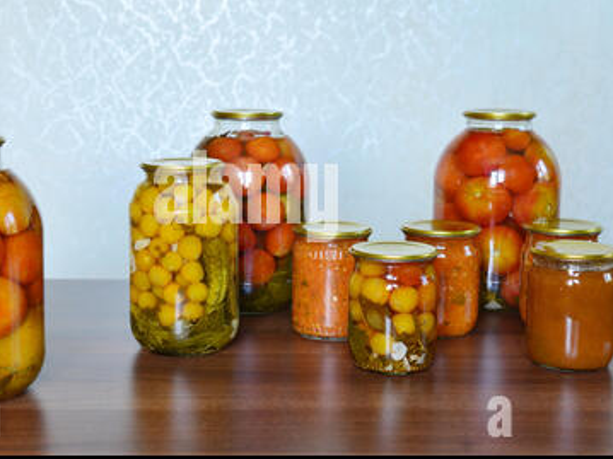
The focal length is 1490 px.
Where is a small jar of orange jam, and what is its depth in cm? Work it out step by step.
Location: (572, 304)
Edge pixels: (569, 369), (574, 241)
Apparent size = √((574 − 569)² + (369 − 241)²) = 128 px
Physical size ≈ 12.5 cm
Distance = focal length × physical size ÷ apparent size = 1490 × 12.5 ÷ 128 = 145.5 cm
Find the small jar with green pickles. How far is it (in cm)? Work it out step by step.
Location: (183, 258)
Edge pixels: (183, 157), (185, 354)
Apparent size = √((185 − 183)² + (354 − 157)²) = 197 px
Physical size ≈ 19.8 cm
Distance = focal length × physical size ÷ apparent size = 1490 × 19.8 ÷ 197 = 149.8 cm
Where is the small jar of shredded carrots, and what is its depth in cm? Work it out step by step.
Location: (323, 278)
Edge pixels: (315, 338), (330, 222)
Apparent size = √((330 − 315)² + (338 − 222)²) = 117 px
Physical size ≈ 12.4 cm
Distance = focal length × physical size ÷ apparent size = 1490 × 12.4 ÷ 117 = 157.9 cm
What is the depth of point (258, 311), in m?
1.710
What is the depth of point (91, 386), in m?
1.427
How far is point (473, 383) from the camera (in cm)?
143.9
